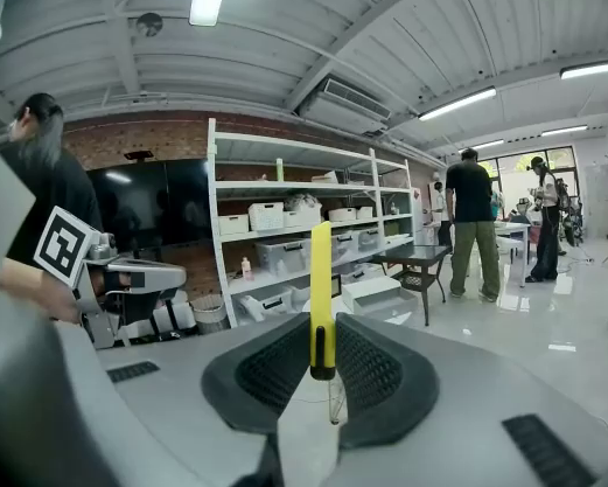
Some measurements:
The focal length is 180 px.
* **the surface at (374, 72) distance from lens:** 158 cm
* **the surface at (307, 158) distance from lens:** 205 cm
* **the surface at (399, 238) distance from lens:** 255 cm
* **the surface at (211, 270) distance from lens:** 191 cm
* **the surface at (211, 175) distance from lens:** 129 cm
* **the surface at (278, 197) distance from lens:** 218 cm
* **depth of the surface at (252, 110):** 191 cm
